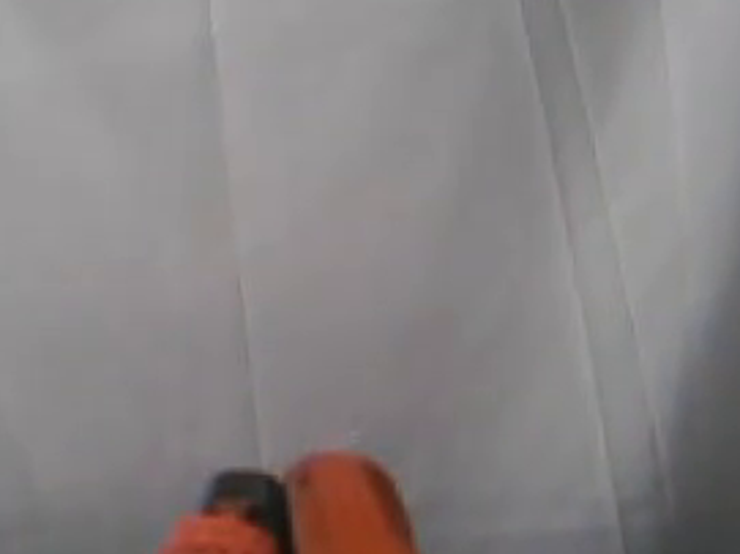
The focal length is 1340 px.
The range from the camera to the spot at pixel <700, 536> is 87.3 cm.
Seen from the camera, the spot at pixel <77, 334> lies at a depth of 81.3 cm.
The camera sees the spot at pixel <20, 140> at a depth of 78.1 cm.
